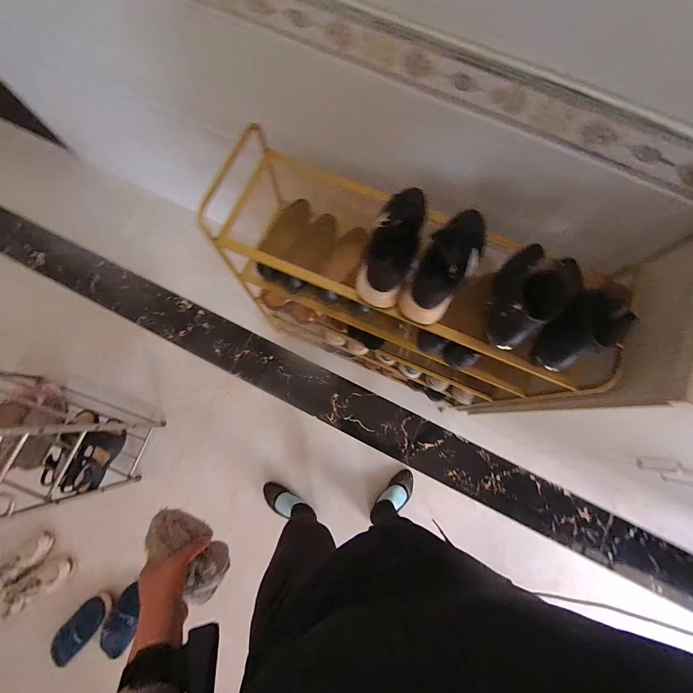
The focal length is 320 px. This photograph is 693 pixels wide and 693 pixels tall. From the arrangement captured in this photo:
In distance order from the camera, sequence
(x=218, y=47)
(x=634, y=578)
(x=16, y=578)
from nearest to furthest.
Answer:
(x=218, y=47), (x=16, y=578), (x=634, y=578)

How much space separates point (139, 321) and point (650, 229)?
1.555 metres

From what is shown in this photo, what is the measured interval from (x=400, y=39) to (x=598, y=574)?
1.656 m

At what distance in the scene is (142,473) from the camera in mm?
1138

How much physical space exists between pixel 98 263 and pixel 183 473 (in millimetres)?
911

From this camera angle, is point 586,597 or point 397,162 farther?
point 586,597

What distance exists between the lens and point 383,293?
1.969 ft

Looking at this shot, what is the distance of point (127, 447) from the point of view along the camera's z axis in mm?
1130

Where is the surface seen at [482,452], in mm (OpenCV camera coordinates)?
(509, 395, 1188)

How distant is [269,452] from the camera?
3.928 feet

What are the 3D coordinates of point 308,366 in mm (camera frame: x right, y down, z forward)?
(-150, 77, 1260)

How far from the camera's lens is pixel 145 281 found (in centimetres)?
131.6

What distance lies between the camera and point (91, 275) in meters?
1.299

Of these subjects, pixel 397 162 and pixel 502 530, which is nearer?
pixel 397 162

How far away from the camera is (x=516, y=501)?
1.168 meters

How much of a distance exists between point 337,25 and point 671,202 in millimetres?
594

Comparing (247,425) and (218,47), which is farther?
(247,425)

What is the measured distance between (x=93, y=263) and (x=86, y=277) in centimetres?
7.1

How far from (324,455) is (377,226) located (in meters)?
0.897

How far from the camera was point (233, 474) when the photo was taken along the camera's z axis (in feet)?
3.841

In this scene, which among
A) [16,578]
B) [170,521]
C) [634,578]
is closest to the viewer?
[170,521]

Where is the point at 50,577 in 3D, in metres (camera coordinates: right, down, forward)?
(-0.955, 0.744, 1.023)

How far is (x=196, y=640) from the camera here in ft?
1.196
